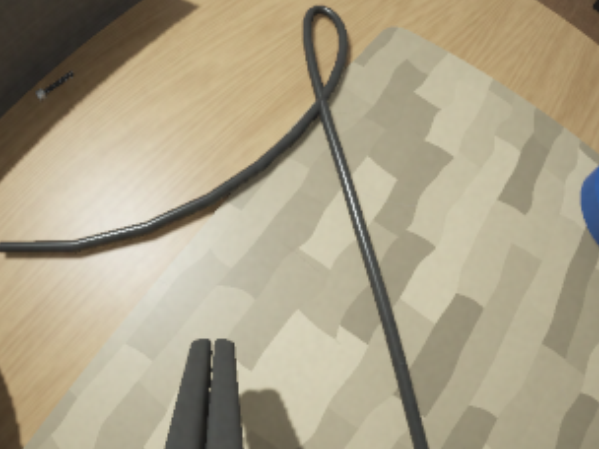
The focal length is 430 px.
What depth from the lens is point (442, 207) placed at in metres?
0.170

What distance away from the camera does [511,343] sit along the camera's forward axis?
148mm

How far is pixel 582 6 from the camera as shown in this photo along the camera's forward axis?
1459mm

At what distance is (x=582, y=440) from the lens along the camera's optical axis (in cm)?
13.2

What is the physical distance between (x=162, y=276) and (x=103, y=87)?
107mm

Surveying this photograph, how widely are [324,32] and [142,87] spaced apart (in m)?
0.097

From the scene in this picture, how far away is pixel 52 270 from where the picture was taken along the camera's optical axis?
0.497 ft

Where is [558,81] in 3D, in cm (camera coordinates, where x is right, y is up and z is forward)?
(15.1, 8.4, 21.0)

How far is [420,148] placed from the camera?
0.181 m

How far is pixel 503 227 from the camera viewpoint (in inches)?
6.62

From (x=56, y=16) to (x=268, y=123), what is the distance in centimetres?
12.6

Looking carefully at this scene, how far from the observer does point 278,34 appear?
0.208 meters

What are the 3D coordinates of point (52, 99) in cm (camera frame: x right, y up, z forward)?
(-12.5, 6.6, 18.8)
